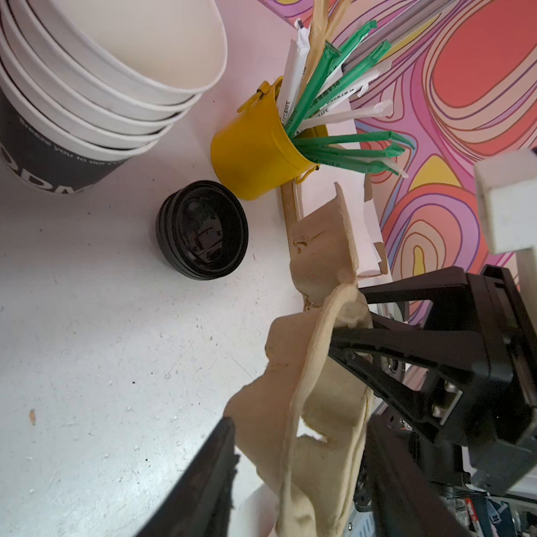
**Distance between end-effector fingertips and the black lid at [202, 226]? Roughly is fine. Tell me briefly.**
Something like 0.25 m.

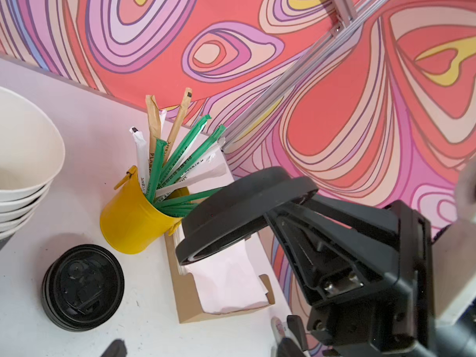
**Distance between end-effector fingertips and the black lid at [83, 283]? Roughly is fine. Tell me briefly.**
Something like 0.27 m.

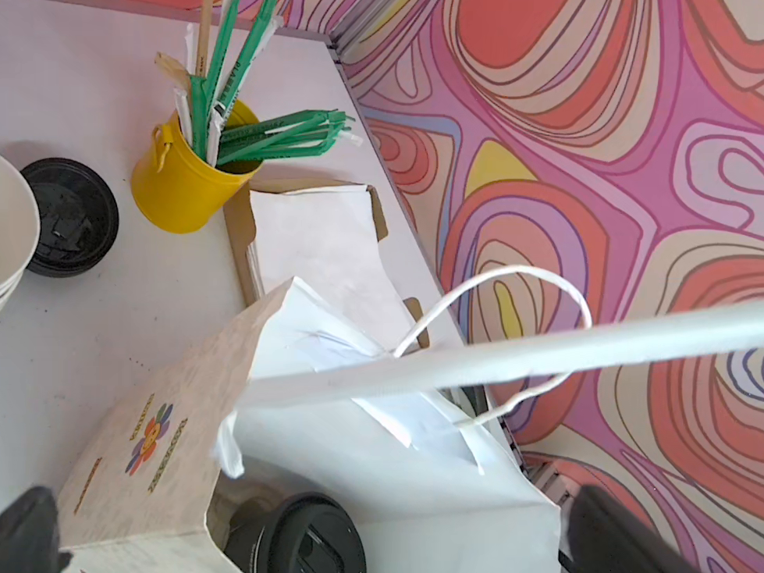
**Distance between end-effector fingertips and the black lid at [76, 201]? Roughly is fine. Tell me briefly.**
Something like 0.43 m.

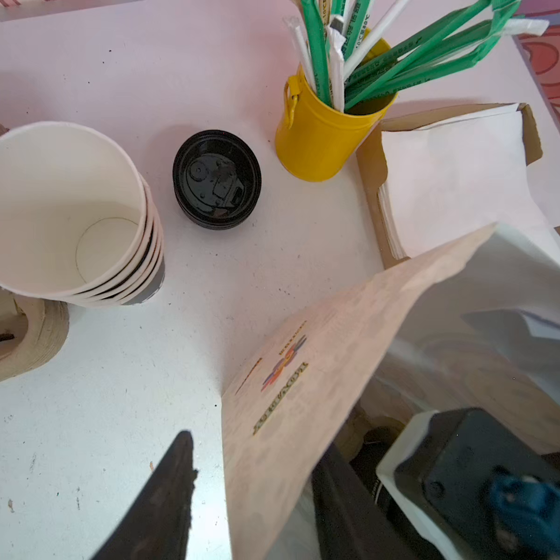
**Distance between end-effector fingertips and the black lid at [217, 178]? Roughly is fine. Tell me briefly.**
Something like 0.28 m.

